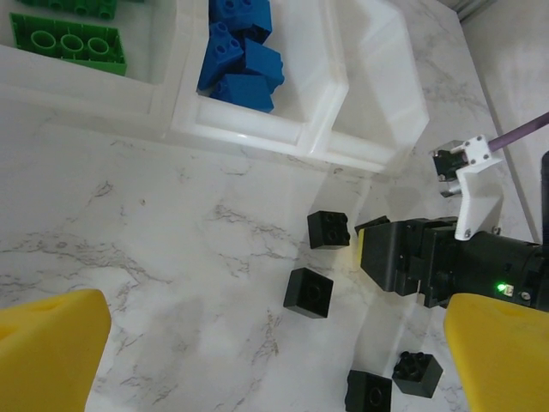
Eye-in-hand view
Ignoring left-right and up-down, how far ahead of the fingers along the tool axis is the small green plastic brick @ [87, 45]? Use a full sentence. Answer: Measured along the approach axis, the fingertips are short of the small green plastic brick @ [87, 45] by 19.0cm.
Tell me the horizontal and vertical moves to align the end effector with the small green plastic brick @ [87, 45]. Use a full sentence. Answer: Depth aside, aligning with the small green plastic brick @ [87, 45] needs a move of 13.6cm left and 5.5cm up.
